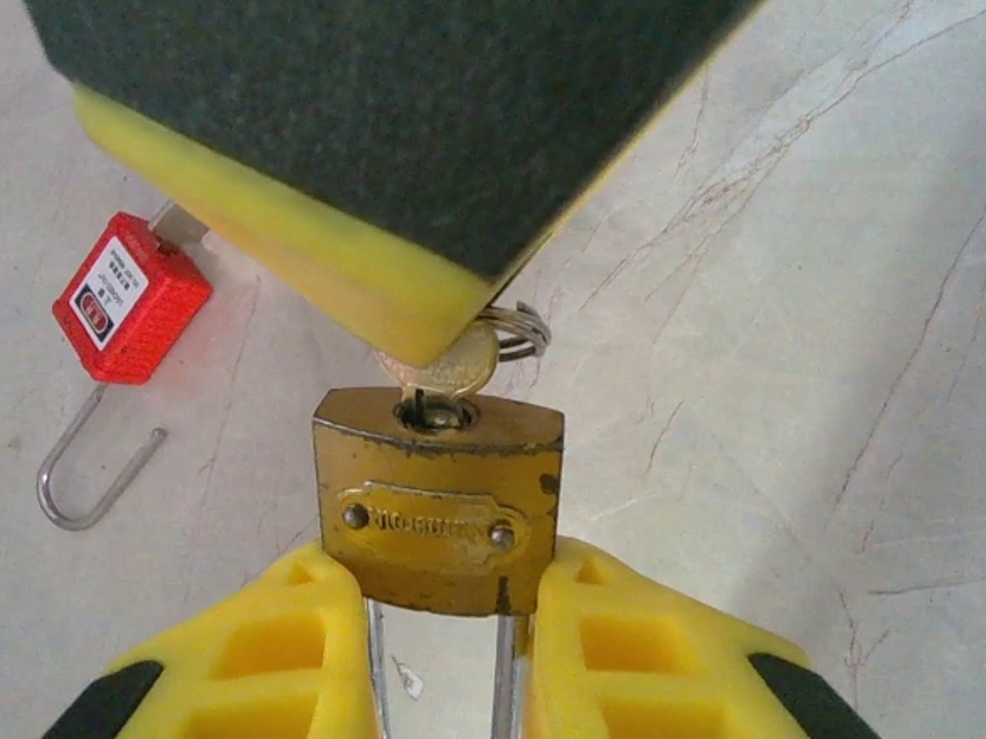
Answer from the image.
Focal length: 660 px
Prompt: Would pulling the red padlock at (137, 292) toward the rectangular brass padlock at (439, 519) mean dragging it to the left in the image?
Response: No.

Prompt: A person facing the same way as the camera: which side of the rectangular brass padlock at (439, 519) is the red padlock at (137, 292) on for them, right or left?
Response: Left.

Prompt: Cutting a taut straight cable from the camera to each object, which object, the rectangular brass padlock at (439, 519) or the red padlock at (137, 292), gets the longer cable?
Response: The red padlock.

